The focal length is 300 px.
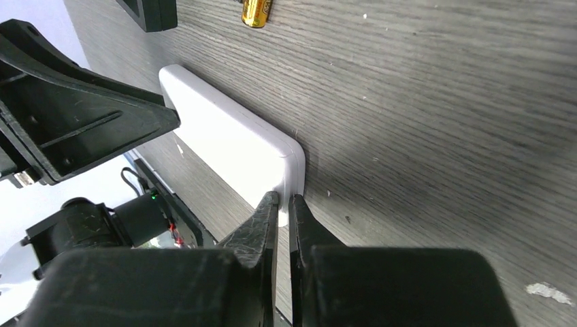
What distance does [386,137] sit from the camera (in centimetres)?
10.5

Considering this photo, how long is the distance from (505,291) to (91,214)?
41.8cm

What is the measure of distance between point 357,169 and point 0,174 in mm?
206

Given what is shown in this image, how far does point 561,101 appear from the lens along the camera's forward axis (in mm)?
66

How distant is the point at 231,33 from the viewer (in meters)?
0.148

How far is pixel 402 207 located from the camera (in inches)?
4.45

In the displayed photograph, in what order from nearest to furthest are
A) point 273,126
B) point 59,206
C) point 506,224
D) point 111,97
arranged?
1. point 506,224
2. point 273,126
3. point 111,97
4. point 59,206

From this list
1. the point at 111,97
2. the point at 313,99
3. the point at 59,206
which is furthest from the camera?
the point at 59,206

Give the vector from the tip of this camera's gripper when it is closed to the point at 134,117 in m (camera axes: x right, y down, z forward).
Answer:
(-0.099, -0.048, 0.042)

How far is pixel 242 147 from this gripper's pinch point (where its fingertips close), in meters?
0.034

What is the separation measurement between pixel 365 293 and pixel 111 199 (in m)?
0.787

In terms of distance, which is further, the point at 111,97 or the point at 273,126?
the point at 111,97

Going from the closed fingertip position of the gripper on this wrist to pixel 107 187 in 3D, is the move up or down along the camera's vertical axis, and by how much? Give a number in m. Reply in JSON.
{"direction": "down", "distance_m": 0.034}

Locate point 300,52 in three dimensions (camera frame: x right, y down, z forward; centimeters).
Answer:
(0.4, -4.5, 11.8)

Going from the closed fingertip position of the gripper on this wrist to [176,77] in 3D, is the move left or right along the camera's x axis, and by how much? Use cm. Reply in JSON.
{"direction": "left", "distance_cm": 6.9}

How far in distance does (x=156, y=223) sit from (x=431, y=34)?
41.0 centimetres

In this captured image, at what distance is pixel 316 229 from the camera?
3.68 inches

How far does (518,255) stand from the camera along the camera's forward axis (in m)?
0.087

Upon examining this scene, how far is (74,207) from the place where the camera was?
36.5 cm

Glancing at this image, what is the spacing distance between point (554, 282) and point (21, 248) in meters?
0.465

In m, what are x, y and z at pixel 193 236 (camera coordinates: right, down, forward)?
(-0.121, 0.090, 0.367)

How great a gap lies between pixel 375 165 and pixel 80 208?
1.289 feet

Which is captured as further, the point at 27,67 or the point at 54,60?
the point at 54,60

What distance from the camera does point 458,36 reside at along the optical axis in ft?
0.246

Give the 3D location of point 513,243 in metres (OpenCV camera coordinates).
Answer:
(0.067, 0.024, 0.087)

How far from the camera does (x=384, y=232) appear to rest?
126 mm

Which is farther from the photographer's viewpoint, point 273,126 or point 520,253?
point 273,126
